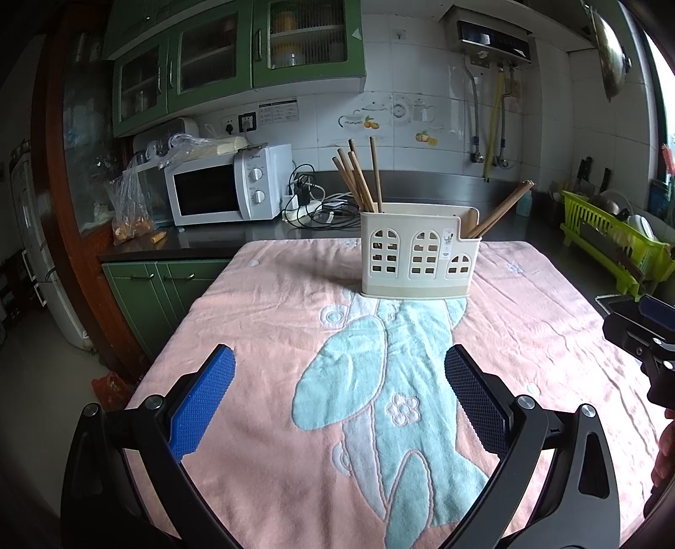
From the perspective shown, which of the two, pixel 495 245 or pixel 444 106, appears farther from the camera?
pixel 444 106

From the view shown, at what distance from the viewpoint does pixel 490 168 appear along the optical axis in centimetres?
100.5

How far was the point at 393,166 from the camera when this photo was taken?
1.065m

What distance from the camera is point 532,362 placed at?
0.269m

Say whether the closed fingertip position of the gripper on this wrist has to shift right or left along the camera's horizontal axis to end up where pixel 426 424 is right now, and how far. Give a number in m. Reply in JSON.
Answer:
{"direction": "right", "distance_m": 0.090}

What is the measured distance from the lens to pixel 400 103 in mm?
921

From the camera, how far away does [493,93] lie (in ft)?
2.700

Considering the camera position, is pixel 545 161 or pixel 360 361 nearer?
pixel 360 361

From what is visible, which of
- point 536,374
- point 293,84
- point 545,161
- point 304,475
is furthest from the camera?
point 545,161

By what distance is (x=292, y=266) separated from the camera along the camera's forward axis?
534 mm

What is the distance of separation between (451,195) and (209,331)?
1113 millimetres

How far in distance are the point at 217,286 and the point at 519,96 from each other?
1.428m

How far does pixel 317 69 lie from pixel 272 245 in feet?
1.873

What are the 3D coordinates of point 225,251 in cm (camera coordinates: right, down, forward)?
(-33.3, -6.2, 70.7)

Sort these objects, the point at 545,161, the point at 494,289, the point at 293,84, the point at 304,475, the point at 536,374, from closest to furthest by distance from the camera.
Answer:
1. the point at 304,475
2. the point at 536,374
3. the point at 494,289
4. the point at 293,84
5. the point at 545,161

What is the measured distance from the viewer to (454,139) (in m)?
0.975

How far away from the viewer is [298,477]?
18.1 centimetres

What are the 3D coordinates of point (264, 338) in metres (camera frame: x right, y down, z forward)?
(-0.106, 0.092, 0.346)

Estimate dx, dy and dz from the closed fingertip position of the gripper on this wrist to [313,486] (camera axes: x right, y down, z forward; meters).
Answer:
(-0.023, 0.155, 0.043)

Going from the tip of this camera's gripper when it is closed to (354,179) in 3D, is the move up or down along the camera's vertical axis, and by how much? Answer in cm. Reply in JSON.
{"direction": "up", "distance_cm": 16.0}

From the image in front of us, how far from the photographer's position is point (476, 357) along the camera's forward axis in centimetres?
29.6

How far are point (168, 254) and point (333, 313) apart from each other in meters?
0.663

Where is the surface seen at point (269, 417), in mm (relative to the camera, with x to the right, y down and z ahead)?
(-75, 153, 240)

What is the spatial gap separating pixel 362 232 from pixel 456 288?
7.33 inches

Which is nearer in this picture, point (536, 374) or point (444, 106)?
point (536, 374)

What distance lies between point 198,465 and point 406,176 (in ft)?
3.828

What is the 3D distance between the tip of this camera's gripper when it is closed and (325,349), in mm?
209
